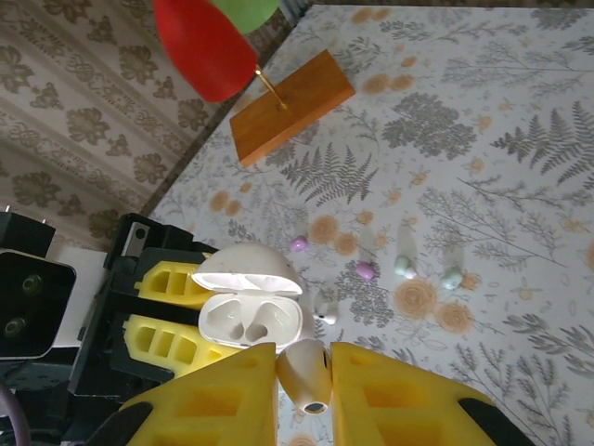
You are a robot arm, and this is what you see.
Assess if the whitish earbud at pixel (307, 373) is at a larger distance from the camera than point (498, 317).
No
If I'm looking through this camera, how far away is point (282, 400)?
Roughly 39.3 centimeters
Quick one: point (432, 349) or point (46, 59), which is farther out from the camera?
Point (46, 59)
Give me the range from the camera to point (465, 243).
Roughly 36.9 centimeters
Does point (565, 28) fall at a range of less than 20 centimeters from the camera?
No
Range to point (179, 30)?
Roughly 35.1 centimeters
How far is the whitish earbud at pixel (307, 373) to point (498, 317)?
Roughly 30.4 centimeters
